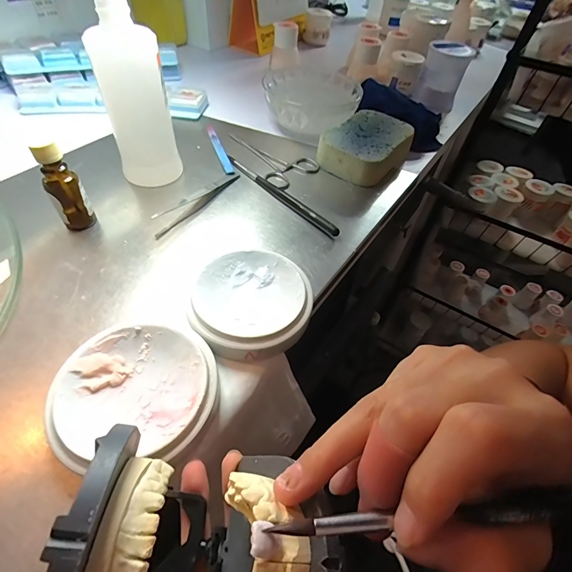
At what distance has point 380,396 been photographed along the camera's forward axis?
5.18 inches

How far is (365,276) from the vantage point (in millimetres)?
976

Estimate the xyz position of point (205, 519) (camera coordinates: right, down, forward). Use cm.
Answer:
(-3.9, 11.3, 16.6)

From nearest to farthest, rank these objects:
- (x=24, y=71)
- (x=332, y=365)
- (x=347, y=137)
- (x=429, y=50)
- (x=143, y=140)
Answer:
(x=143, y=140) < (x=347, y=137) < (x=24, y=71) < (x=429, y=50) < (x=332, y=365)

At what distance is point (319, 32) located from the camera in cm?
67.3

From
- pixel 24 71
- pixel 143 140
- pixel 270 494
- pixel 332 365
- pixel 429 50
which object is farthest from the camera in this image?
pixel 332 365

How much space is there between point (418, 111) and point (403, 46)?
0.569 feet

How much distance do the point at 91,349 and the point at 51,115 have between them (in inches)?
15.14

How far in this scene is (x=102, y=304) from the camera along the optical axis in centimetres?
25.3

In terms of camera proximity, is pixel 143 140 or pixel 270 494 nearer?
pixel 270 494

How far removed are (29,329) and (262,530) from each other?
217mm

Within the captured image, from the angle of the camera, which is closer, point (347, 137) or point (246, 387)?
point (246, 387)

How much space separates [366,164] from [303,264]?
0.473 ft

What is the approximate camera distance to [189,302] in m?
0.235

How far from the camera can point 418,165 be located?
0.425 m

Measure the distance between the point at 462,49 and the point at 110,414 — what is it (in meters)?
0.608

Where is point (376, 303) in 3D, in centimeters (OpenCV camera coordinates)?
(27.0, 5.1, 102.2)

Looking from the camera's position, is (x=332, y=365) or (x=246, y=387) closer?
(x=246, y=387)

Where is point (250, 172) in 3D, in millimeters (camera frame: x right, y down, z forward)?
(-38, -124, 373)

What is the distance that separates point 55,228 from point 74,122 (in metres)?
0.209

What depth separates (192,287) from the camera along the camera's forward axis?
0.244 meters

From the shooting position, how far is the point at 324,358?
41.83 inches

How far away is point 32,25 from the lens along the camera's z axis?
0.508 metres
